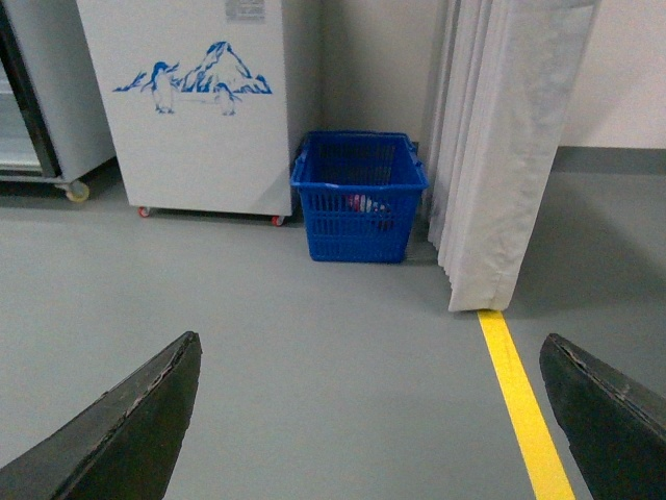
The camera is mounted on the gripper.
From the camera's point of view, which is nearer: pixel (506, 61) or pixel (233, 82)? The closer one is pixel (506, 61).
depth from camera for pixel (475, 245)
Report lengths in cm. It's about 81.6 cm away.
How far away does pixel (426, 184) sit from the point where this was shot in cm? Depth: 96.6 cm.
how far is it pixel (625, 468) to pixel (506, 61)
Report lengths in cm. Straight line: 71.6 cm.
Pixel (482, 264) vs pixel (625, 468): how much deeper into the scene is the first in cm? 76.5 cm behind.
